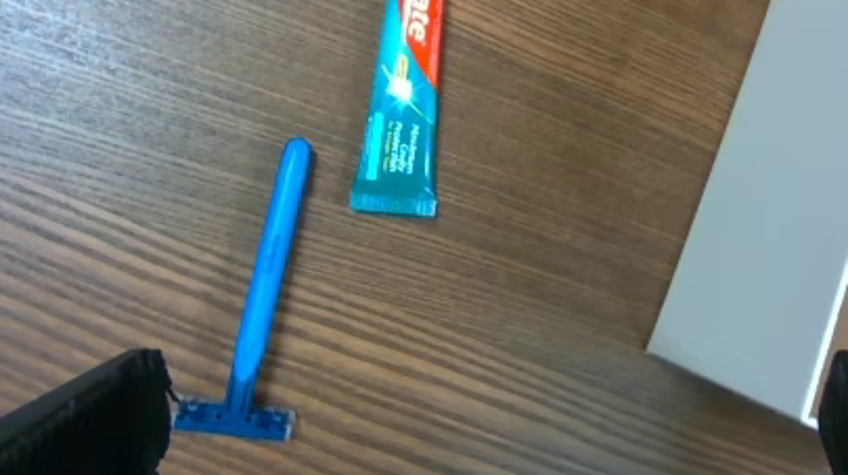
Guess how far the toothpaste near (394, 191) is from the lens. I need it in centimeters. Leave out the unit.
27.1
How far left or right of the fingertips is the toothpaste in centimeters?
left 4.1
